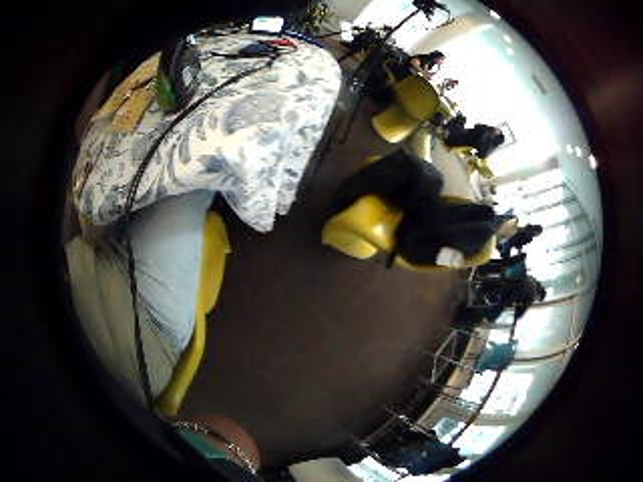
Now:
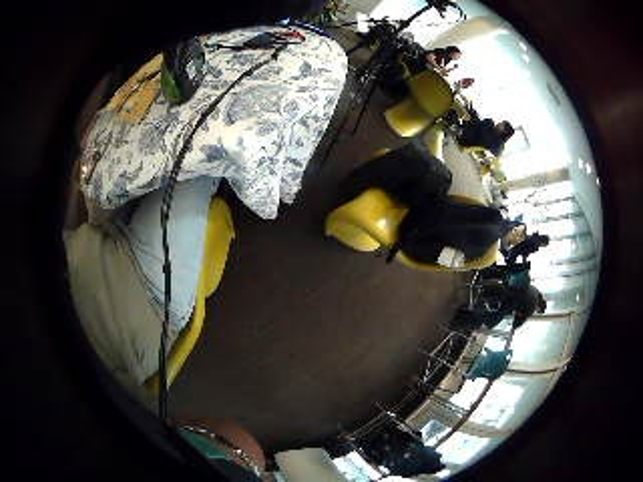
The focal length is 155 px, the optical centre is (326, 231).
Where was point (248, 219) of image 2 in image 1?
[244, 233]
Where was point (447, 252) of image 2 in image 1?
[446, 252]
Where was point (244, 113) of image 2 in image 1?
[243, 122]
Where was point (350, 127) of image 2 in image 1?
[340, 135]
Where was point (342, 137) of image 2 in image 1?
[333, 146]
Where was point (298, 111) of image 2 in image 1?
[297, 121]
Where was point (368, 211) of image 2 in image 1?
[365, 218]
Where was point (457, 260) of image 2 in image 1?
[455, 259]
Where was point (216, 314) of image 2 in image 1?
[216, 331]
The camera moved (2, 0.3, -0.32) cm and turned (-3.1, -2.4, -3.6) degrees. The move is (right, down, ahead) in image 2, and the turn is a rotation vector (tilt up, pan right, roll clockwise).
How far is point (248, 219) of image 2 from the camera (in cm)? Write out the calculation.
In image 1: (244, 233)
Lens distortion: too large to triangulate
Depth ≈ 91.3 cm
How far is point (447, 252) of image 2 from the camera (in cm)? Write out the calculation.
In image 1: (446, 252)
Lens distortion: too large to triangulate
Depth ≈ 49.9 cm
